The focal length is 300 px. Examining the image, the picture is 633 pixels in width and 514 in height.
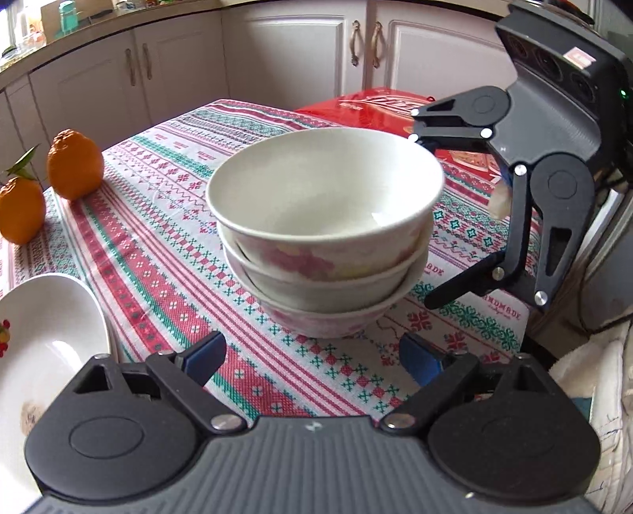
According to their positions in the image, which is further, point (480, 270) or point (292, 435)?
point (480, 270)

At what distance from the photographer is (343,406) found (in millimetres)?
147

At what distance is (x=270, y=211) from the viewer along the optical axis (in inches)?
6.48

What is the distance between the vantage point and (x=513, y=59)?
121 mm

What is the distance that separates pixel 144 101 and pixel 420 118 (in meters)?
1.016

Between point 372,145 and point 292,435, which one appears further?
point 372,145

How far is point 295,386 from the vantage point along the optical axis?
0.507 ft

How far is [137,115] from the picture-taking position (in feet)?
2.639

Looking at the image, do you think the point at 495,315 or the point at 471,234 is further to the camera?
the point at 471,234

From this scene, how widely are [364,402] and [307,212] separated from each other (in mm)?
116

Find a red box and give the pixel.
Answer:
(379, 107)

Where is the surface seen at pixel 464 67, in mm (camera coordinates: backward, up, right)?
(-537, 494, 376)

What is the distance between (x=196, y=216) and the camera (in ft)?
0.832

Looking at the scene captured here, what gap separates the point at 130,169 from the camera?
0.328 metres

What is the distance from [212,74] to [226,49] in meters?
0.126

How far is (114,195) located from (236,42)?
0.970 m

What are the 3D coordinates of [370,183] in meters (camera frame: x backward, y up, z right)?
(-0.171, 0.050, 0.034)

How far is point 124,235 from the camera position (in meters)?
0.238
